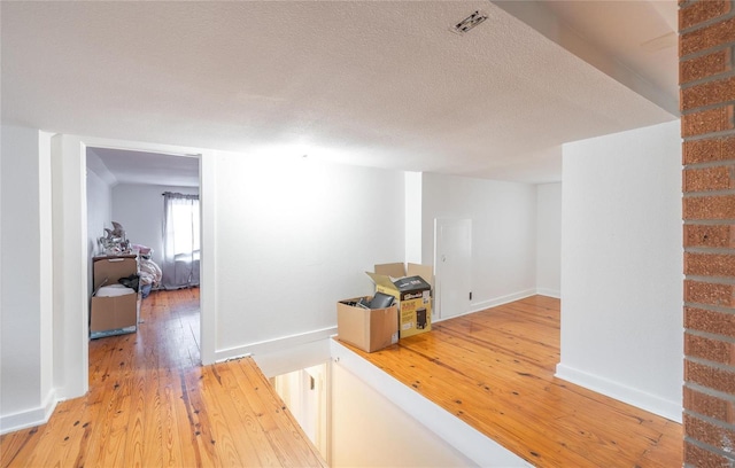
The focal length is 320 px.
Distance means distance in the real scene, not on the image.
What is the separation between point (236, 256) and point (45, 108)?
165cm

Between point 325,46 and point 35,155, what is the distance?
225 cm

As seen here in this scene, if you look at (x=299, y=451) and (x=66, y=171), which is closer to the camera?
(x=299, y=451)

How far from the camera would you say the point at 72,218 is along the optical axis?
2.43m

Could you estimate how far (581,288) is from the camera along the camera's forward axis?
2586mm

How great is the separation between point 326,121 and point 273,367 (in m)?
2.47

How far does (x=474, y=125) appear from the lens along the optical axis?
7.05ft

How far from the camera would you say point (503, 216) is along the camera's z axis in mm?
5094

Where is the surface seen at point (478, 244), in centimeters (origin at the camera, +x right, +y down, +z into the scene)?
(162, 16, 472)

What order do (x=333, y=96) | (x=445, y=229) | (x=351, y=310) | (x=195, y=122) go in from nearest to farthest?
(x=333, y=96) < (x=195, y=122) < (x=351, y=310) < (x=445, y=229)

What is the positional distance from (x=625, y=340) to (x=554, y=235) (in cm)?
341

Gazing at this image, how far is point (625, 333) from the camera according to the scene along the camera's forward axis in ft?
7.67

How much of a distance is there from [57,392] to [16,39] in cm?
245

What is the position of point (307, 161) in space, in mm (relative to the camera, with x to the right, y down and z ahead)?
(-629, -760, 3377)

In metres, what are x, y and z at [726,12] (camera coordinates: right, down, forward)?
(1.04, -0.65, 0.94)

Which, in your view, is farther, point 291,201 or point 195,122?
point 291,201

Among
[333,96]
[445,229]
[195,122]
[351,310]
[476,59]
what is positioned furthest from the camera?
[445,229]

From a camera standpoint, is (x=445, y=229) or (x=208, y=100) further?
(x=445, y=229)

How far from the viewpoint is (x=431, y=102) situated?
1.74 metres

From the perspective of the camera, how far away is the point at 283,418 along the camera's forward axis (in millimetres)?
2195

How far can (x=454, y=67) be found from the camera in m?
1.34

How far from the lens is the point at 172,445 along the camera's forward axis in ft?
6.20

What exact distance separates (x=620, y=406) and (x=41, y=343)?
3.97 m
